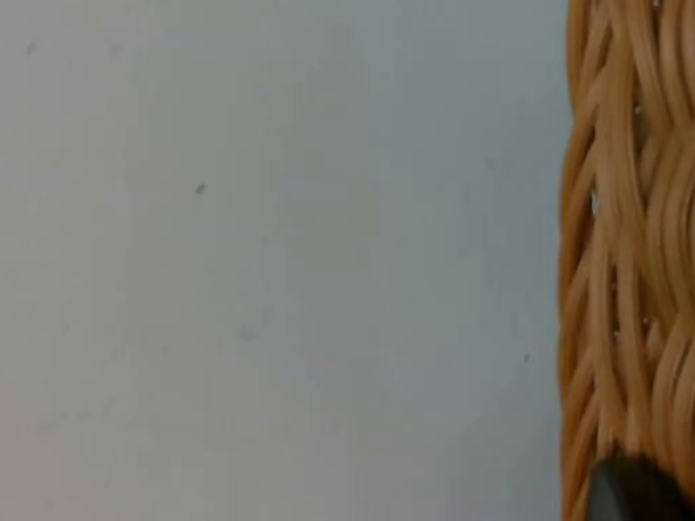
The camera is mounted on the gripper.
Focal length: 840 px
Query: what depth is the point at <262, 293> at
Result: 22.8 cm
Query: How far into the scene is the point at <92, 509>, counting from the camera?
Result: 21.3 cm
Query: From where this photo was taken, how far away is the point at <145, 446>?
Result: 21.7 cm
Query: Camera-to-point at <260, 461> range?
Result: 23.2 cm
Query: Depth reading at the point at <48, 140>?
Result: 20.9 cm
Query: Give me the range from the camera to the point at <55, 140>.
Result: 21.0 cm
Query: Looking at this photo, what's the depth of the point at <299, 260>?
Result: 23.2 cm
